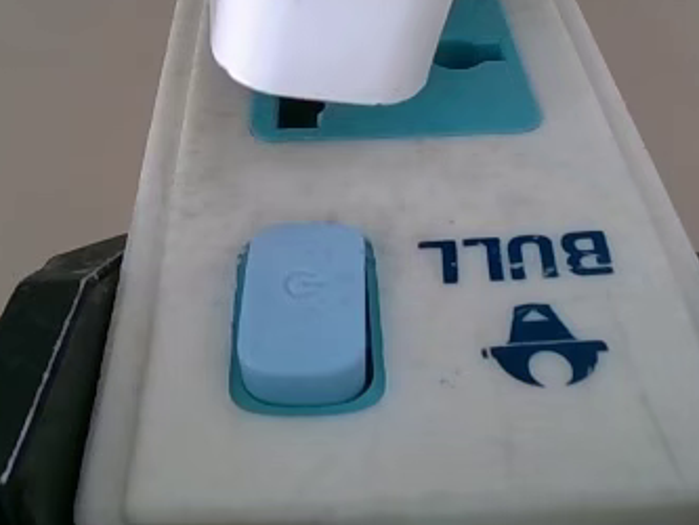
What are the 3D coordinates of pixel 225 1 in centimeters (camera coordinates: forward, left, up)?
(7.8, 1.2, 2.5)

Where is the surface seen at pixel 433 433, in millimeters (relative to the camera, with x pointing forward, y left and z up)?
(69, -7, -14)

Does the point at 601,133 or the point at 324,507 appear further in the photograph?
the point at 601,133

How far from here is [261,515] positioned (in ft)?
0.21

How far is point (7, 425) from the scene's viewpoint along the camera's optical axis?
0.203 feet

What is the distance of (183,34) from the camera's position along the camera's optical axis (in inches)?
4.02

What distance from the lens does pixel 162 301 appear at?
7.6 centimetres

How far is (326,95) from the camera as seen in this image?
8.1cm

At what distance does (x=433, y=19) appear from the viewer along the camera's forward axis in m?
0.08

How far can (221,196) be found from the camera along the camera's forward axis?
0.08 metres

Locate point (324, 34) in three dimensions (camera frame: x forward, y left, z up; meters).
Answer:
(0.076, 0.002, 0.021)

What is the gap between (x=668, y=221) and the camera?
82mm

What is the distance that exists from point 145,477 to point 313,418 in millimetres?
14

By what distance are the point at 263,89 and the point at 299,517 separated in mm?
40

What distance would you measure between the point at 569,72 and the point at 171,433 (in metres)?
0.06

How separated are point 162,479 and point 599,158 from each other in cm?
5.5

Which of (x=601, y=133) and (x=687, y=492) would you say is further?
(x=601, y=133)

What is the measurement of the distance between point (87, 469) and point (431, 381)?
0.03 m

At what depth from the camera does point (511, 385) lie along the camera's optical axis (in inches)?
2.82
